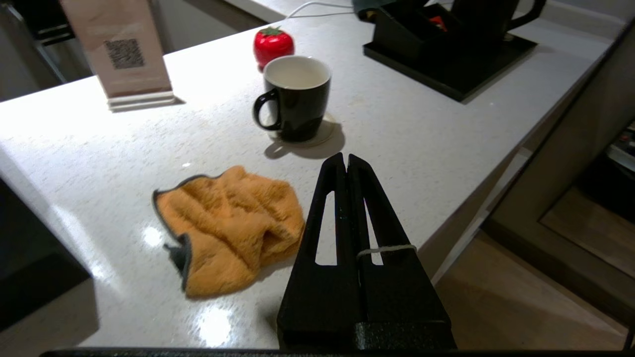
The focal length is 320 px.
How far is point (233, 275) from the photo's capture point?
1.017 ft

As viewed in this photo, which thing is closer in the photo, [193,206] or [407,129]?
[193,206]

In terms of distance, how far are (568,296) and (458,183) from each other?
1195 mm

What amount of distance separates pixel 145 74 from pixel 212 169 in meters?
0.21

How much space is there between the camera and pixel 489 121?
21.51 inches

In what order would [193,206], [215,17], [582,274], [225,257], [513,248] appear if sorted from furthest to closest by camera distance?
[513,248]
[582,274]
[215,17]
[193,206]
[225,257]

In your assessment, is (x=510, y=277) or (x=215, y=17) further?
(x=510, y=277)

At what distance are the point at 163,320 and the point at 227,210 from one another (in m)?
0.12

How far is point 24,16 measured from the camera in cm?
104.3

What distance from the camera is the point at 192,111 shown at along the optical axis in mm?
503

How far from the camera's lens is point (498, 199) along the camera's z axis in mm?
1271

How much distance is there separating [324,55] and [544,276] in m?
1.26

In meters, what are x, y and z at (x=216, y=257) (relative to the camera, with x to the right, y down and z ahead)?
(-0.104, 0.076, 0.319)

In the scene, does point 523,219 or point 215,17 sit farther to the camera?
point 523,219

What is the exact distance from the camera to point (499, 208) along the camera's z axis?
1293mm

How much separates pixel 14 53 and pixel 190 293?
1.83m

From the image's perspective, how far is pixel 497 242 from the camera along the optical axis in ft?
4.49

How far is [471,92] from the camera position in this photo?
58.3 cm

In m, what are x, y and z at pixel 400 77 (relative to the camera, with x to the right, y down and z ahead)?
(0.155, -0.203, 0.624)

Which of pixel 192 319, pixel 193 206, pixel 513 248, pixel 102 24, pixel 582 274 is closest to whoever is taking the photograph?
pixel 192 319

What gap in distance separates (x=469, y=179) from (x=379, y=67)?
1.039ft

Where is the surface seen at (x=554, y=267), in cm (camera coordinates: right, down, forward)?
(91.8, 33.7, 125.1)

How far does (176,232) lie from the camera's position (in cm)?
34.8
